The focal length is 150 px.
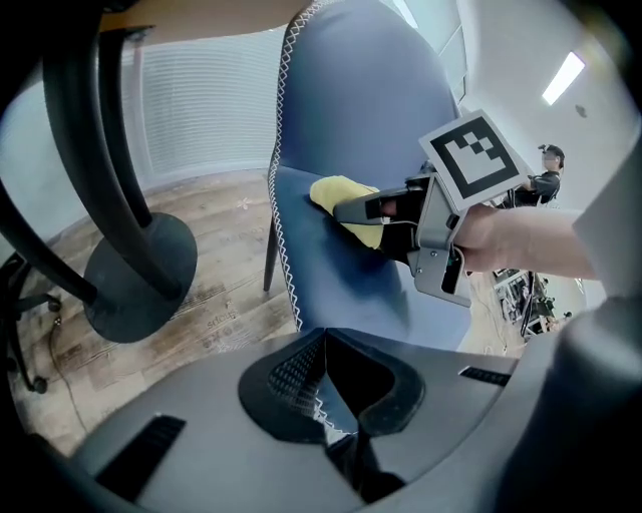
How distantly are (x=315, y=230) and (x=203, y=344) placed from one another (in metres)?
0.491

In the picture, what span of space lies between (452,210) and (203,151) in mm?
1093

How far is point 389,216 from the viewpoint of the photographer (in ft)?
0.462

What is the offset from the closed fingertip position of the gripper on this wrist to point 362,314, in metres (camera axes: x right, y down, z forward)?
(0.038, 0.014, 0.054)

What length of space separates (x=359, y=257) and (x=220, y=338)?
0.483m

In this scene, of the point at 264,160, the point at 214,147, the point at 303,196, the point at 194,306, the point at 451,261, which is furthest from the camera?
the point at 264,160

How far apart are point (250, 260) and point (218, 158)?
0.714 metres

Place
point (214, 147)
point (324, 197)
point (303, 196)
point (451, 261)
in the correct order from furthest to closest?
point (214, 147) → point (303, 196) → point (324, 197) → point (451, 261)

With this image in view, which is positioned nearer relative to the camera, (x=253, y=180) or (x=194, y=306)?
(x=194, y=306)

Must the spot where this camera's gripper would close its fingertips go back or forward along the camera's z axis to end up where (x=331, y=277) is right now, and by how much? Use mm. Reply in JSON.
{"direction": "forward", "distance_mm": 63}

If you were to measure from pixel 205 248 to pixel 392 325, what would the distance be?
2.170ft

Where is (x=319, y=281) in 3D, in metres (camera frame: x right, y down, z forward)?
(-0.003, 0.028, 0.164)

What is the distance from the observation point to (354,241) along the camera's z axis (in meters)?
0.216

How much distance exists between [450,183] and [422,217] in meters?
0.033

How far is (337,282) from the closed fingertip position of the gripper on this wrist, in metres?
0.067

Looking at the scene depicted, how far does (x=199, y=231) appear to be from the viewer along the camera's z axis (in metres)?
0.538

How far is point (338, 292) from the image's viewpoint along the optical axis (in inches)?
6.56

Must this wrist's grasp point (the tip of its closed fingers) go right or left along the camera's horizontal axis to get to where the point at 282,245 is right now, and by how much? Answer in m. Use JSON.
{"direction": "left", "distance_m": 0.054}

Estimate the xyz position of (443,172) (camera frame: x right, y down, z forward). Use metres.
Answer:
(0.088, -0.060, 0.084)

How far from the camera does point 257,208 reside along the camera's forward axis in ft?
2.390

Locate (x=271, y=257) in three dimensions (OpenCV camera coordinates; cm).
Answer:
(-13.2, 0.4, 38.0)

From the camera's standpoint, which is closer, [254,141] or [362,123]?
[362,123]

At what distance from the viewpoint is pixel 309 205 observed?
0.222 metres

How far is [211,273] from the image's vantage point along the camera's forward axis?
48.0 cm

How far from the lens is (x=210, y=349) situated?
0.354m

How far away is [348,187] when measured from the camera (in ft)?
0.604

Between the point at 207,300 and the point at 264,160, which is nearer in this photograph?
the point at 207,300
